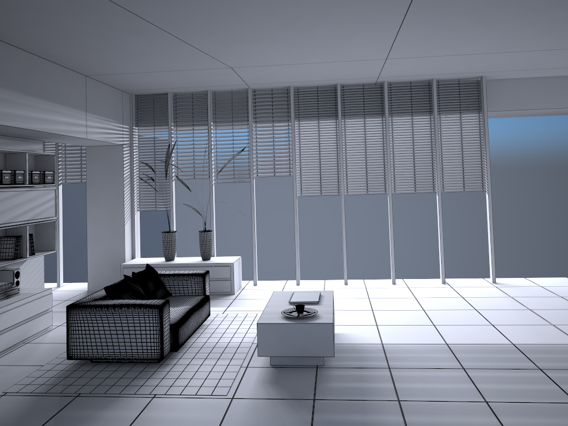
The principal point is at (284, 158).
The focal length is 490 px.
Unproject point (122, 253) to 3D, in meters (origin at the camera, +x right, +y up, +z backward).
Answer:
(-2.46, -1.44, -7.45)

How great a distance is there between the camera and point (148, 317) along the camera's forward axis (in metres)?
4.25

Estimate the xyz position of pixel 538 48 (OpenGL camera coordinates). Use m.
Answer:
(3.00, 1.30, -5.77)

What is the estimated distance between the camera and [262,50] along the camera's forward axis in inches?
215

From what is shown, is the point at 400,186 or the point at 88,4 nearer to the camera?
the point at 88,4

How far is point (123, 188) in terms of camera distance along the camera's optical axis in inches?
295

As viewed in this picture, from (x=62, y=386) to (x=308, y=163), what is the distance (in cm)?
462

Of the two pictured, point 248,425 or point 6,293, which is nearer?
point 248,425

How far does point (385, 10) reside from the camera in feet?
14.0

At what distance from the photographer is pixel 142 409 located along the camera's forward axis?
3.49 m

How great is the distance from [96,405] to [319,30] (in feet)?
12.2

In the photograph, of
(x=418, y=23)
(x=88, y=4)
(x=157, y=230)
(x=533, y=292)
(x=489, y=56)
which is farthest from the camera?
(x=157, y=230)

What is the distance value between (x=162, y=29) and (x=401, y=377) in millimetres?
3693

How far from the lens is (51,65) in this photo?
5656mm

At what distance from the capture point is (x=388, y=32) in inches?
194

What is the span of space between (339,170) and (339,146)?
14.8 inches

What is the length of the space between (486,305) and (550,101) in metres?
3.47

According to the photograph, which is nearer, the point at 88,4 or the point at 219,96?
the point at 88,4

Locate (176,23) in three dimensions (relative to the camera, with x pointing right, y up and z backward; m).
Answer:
(-0.98, 1.23, -4.46)

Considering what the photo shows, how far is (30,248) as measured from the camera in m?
5.78

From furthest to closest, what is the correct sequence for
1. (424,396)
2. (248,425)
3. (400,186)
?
(400,186) > (424,396) > (248,425)

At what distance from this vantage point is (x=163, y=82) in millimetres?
7053

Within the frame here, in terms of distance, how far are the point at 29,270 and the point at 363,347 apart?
421cm
